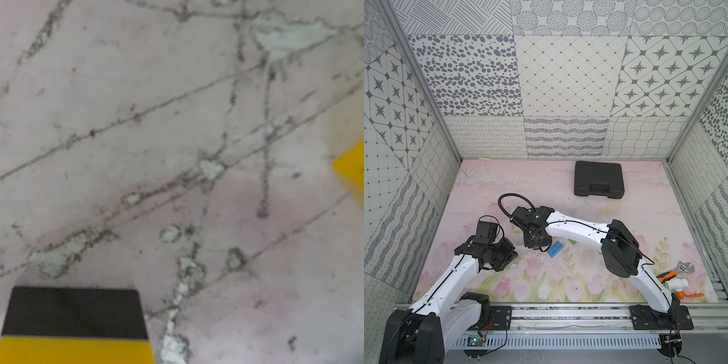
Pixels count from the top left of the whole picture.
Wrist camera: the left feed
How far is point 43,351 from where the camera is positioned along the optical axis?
0.296 ft

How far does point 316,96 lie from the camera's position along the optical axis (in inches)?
4.22

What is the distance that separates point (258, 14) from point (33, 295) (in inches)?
2.89

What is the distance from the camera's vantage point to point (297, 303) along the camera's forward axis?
121mm

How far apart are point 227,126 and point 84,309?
0.157 ft

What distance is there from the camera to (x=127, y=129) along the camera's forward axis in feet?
0.335

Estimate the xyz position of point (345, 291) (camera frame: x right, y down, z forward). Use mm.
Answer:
(35, 23, 122)

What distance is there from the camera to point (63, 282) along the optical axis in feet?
0.361

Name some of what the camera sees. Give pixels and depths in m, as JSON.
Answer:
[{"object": "black brick", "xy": [73, 312], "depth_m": 0.103}]

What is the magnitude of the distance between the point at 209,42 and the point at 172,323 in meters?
0.061

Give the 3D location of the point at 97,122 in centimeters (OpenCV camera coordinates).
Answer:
(-1.9, -1.2, 10.1)

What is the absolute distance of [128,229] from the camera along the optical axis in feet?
0.357

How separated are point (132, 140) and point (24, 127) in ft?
0.076

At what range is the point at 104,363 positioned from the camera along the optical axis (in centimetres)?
9.1

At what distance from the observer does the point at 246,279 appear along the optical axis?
11.7cm
